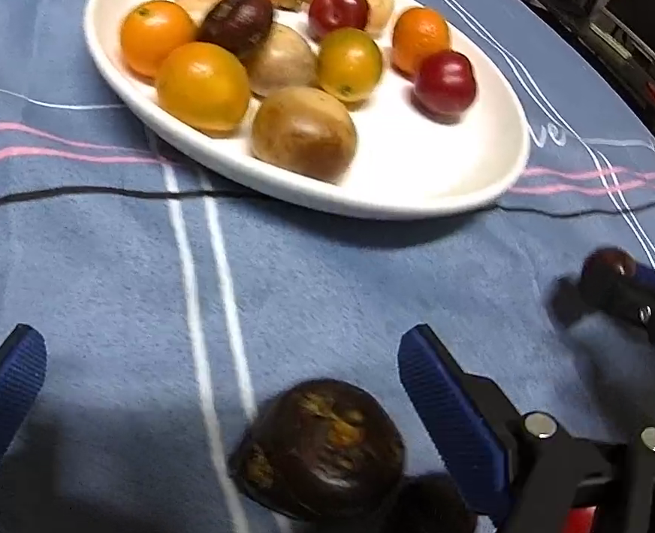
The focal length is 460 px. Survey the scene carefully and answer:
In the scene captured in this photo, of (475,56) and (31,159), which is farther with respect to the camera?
(475,56)

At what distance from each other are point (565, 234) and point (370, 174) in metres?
0.130

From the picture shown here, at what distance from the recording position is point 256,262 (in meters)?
0.167

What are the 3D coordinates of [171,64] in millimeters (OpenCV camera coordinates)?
(-60, -80, 164)

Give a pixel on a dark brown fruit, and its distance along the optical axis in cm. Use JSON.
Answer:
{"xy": [321, 448], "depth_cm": 12.0}

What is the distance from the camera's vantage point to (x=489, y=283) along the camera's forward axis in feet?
0.678

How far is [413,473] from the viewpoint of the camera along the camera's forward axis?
5.80 inches

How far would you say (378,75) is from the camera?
0.223 meters

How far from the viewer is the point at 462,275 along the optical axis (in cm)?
20.3

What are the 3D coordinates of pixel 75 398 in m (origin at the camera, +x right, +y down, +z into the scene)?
(-0.072, 0.042, 0.120)

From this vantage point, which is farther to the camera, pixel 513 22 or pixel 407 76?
pixel 513 22

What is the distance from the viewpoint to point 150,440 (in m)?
0.123

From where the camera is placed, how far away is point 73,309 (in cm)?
13.3

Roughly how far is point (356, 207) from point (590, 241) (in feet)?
0.602

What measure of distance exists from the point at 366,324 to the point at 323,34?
0.186 meters

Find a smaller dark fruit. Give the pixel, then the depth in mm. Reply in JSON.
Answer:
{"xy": [430, 519], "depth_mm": 120}

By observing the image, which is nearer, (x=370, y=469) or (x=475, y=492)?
(x=475, y=492)

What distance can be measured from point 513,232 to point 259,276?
0.140 metres

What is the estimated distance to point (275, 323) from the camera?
6.27 inches
